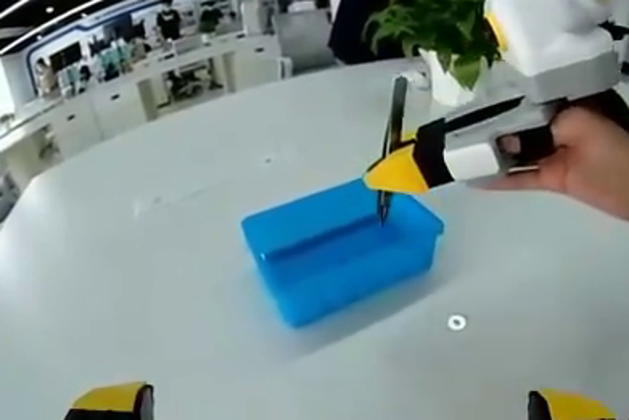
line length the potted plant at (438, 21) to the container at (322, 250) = 20.5 in
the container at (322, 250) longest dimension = 7.1 in
